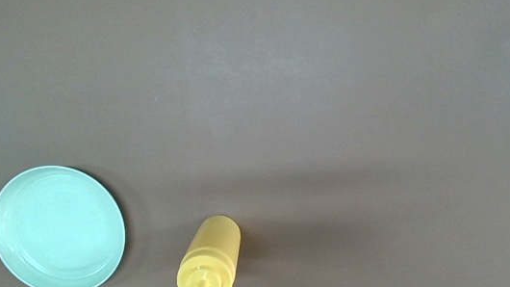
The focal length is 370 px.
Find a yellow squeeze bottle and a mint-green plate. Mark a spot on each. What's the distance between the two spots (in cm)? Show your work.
Yellow squeeze bottle: pixel (207, 272), depth ≈ 39.7 cm
Mint-green plate: pixel (57, 223), depth ≈ 56.2 cm
Difference across the image ≈ 25.3 cm
Depth difference = 56.2 - 39.7 = 16.5 cm
Straight-line distance = √(difference across the image² + depth difference²) = √(25.3² + 16.5²) = 30.2 cm
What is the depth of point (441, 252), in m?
0.569
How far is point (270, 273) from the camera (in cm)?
57.9
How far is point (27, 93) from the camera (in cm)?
53.6
